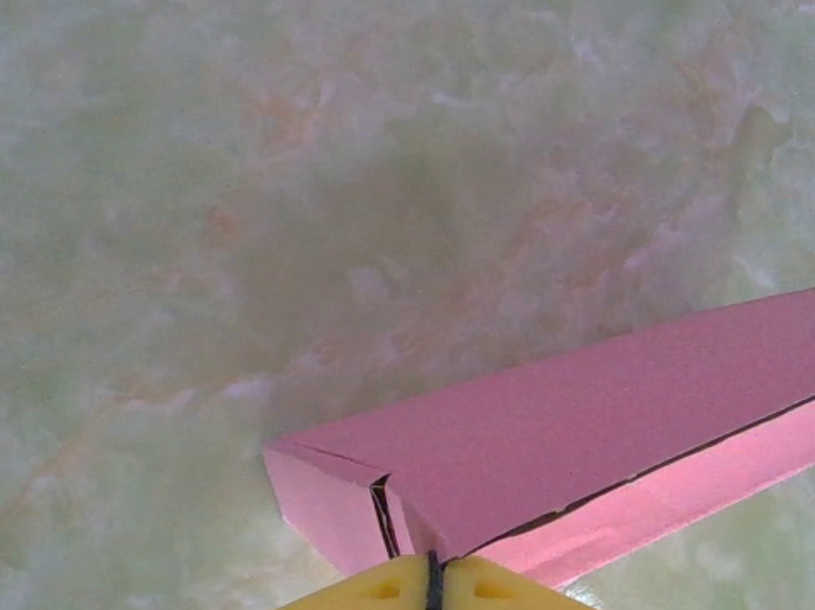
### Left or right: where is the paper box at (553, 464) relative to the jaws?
Right

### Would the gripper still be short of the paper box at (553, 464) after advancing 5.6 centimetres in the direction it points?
No

